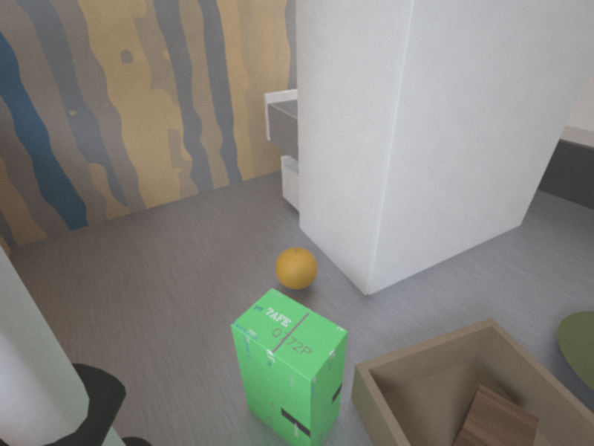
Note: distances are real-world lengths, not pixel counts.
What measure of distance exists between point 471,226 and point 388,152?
30.9 cm

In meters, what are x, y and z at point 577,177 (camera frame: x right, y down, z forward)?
(0.675, -0.110, 0.777)

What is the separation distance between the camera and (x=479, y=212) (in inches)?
23.80

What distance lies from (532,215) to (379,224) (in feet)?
1.687

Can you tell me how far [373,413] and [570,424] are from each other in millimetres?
205

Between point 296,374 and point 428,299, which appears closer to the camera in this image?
point 296,374

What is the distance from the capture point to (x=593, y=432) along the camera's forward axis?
31.8cm

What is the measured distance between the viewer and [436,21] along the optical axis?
349 millimetres

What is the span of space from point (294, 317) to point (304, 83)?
394 millimetres

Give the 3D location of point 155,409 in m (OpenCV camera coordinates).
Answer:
(-0.179, 0.237, 0.409)

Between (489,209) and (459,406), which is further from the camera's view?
(489,209)

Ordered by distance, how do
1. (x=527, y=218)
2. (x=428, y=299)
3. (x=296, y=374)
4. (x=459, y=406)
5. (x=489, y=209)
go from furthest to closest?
(x=527, y=218) > (x=489, y=209) > (x=428, y=299) > (x=459, y=406) > (x=296, y=374)

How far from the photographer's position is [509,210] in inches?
26.13

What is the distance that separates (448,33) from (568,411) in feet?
1.404

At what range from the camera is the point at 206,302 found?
0.555 m

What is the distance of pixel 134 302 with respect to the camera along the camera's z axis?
1.833 ft

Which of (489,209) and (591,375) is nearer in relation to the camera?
(591,375)

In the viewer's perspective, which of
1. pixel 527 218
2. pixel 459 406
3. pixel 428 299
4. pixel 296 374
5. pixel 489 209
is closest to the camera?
pixel 296 374

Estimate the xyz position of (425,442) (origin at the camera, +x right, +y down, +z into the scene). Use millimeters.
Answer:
(147, 252, 370)

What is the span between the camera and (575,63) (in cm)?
51.6

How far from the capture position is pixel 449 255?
63.3 centimetres

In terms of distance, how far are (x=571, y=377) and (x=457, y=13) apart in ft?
1.591

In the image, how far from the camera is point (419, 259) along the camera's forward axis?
0.586 metres
